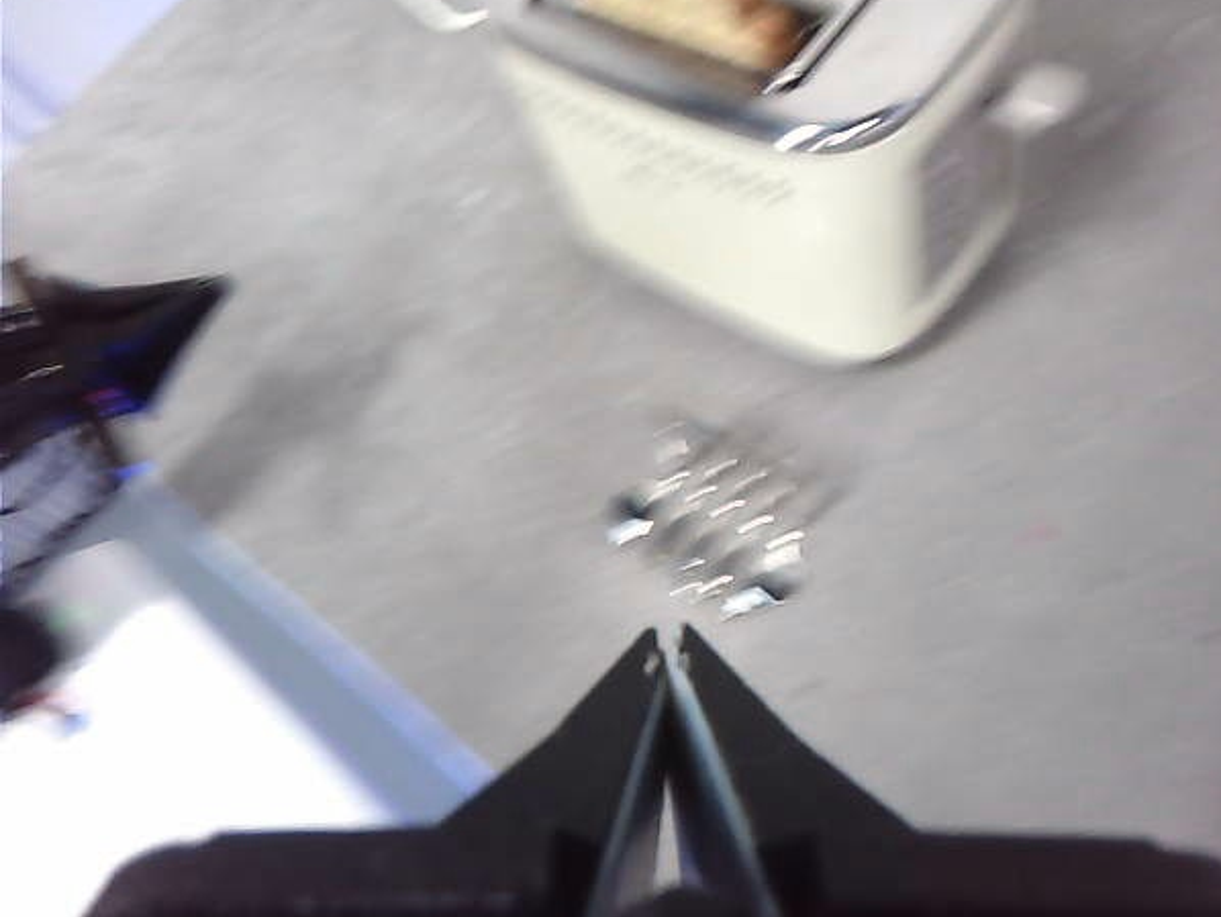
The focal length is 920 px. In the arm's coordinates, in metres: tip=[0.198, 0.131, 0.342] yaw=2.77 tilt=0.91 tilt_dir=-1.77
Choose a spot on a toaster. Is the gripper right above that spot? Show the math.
Toaster: pixel (789, 160)
Where the gripper would land: (822, 914)
Error right in the picture ≈ 0.015 m (measured in the arm's xy plane; from this camera angle, the point appears left of the landing spot)
Error up in the picture ≈ 0.264 m
Picture right, in the arm's axes = (cos(yaw), sin(yaw)) = (cos(2.77), sin(2.77)) = (-0.932, 0.363)
Picture up, in the arm's axes = (-sin(yaw), cos(yaw)) = (-0.363, -0.932)
Move = error right × picture right + error up × picture up = 0.015 × (-0.932, 0.363) + 0.264 × (-0.363, -0.932) = (-0.110, -0.241) m
New position = tip + move = (0.198, 0.131) + (-0.110, -0.241) = (0.088, -0.110) m
Distance to move = √((-0.110)² + (-0.241)²) = 0.265 m
Lined up (within 0.02 m)? 0.265 ≥ 0.02, so no
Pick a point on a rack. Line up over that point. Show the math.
Rack: pixel (711, 529)
Where the gripper would land: (822, 914)
Error right in the picture ≈ -0.046 m
Error up in the picture ≈ 0.186 m
Picture right, in the arm's axes = (cos(yaw), sin(yaw)) = (cos(2.77), sin(2.77)) = (-0.932, 0.363)
Picture up, in the arm's axes = (-sin(yaw), cos(yaw)) = (-0.363, -0.932)
Move = error right × picture right + error up × picture up = -0.046 × (-0.932, 0.363) + 0.186 × (-0.363, -0.932) = (-0.025, -0.190) m
New position = tip + move = (0.198, 0.131) + (-0.025, -0.190) = (0.173, -0.059) m
Distance to move = √((-0.025)² + (-0.190)²) = 0.192 m
Lined up before the move (within 0.02 m)? 0.192 ≥ 0.02, so no
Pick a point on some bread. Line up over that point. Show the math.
Bread: pixel (687, 21)
Where the gripper would land: (822, 914)
Error right in the picture ≈ -0.022 m
Error up in the picture ≈ 0.329 m
Picture right, in the arm's axes = (cos(yaw), sin(yaw)) = (cos(2.77), sin(2.77)) = (-0.932, 0.363)
Picture up, in the arm's axes = (-sin(yaw), cos(yaw)) = (-0.363, -0.932)
Move = error right × picture right + error up × picture up = -0.022 × (-0.932, 0.363) + 0.329 × (-0.363, -0.932) = (-0.099, -0.315) m
New position = tip + move = (0.198, 0.131) + (-0.099, -0.315) = (0.099, -0.184) m
Distance to move = √((-0.099)² + (-0.315)²) = 0.330 m
Lined up before the move (within 0.02 m)? 0.330 ≥ 0.02, so no
